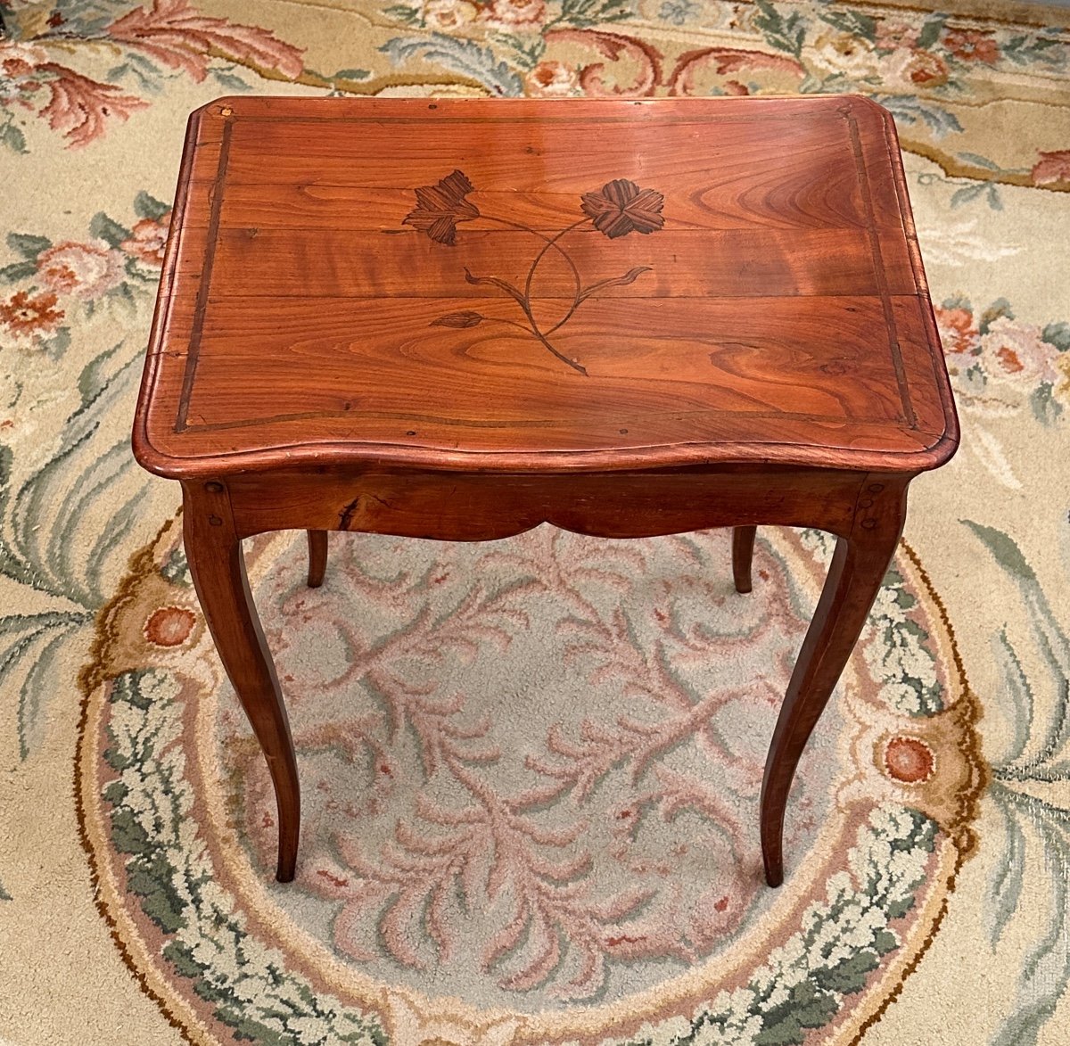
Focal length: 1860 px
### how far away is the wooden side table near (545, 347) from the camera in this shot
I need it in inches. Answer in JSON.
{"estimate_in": 52}

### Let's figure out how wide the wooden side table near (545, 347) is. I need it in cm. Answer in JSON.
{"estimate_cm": 58}

